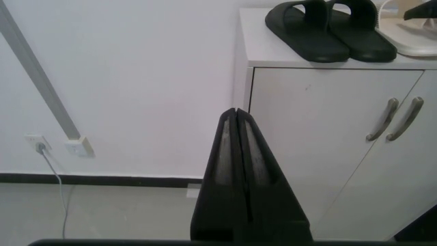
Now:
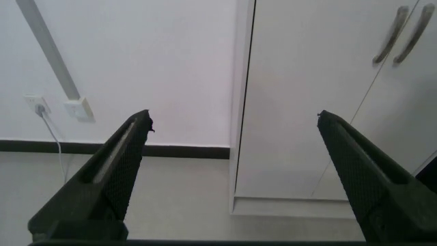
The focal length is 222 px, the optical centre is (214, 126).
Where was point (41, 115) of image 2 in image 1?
[42, 153]
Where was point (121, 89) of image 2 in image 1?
[121, 130]
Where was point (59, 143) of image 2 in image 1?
[58, 176]
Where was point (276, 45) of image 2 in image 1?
[272, 129]
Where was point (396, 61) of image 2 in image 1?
[389, 139]
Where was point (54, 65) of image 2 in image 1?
[54, 111]
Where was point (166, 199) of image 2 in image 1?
[165, 233]
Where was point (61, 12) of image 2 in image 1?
[61, 64]
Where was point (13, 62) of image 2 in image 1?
[13, 107]
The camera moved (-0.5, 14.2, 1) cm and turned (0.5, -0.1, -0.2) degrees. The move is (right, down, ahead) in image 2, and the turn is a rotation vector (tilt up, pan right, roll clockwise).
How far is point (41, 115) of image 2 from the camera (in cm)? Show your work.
Same point in image 1: (42, 153)
Lens distortion: small
Corrected for the turn = (42, 153) rotated by (-0.5, 0.1, 0.2) degrees = (42, 154)
Shift in y = 154 − 115 = 39 px
Pixels from centre = 154 − 126 = 28 px
Depth = (focal length × move down − pixels from centre × move ahead) ÷ shift = (222 × 14.2 − 28 × 1) ÷ 39 = (3152.4 − 28) ÷ 39 = 3124.4 ÷ 39 = 80.1 cm
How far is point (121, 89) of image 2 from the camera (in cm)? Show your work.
Same point in image 1: (121, 130)
Lens distortion: small
Corrected for the turn = (121, 130) rotated by (-0.5, 0.1, 0.2) degrees = (121, 132)
Shift in y = 132 − 89 = 43 px
Pixels from centre = 132 − 126 = 6 px
Depth = (focal length × move down − pixels from centre × move ahead) ÷ shift = (222 × 14.2 − 6 × 1) ÷ 43 = (3152.4 − 6) ÷ 43 = 3146.4 ÷ 43 = 73.2 cm
